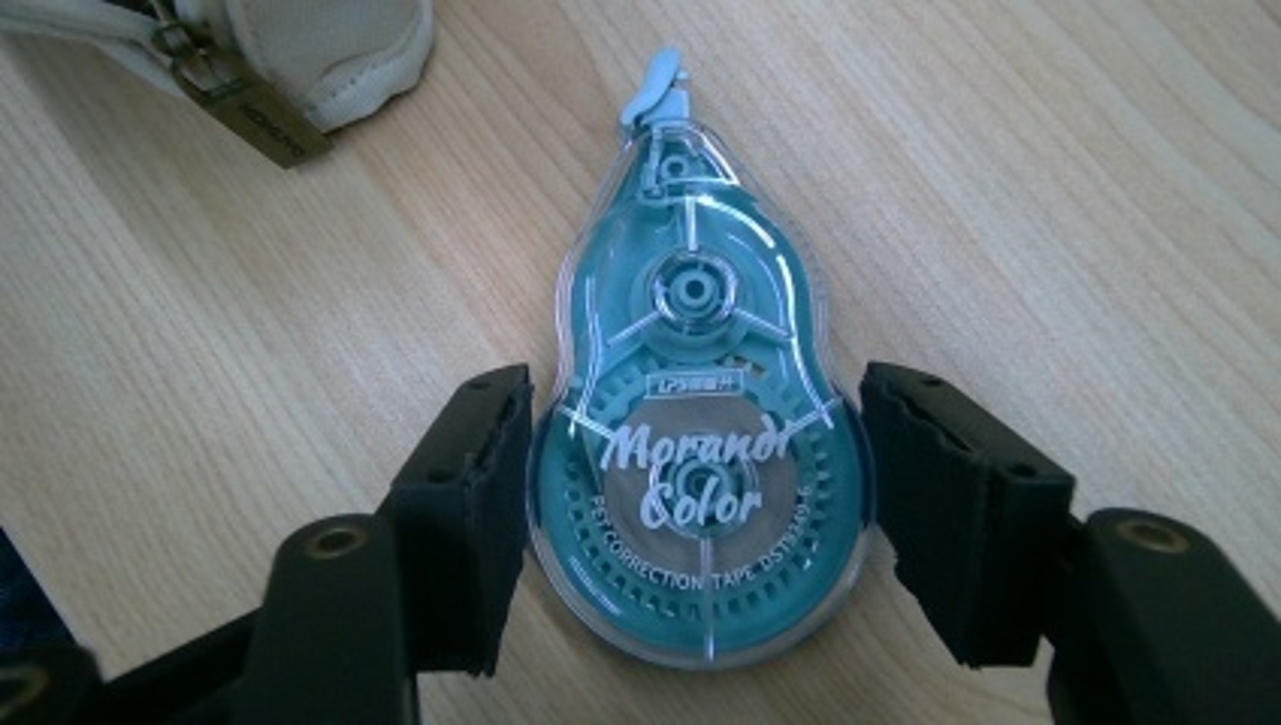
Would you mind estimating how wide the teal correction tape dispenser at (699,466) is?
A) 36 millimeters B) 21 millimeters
A
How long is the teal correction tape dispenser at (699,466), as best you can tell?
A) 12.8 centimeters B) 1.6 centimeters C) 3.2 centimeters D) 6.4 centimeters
D
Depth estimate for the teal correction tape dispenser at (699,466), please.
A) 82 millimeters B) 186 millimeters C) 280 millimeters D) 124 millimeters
A
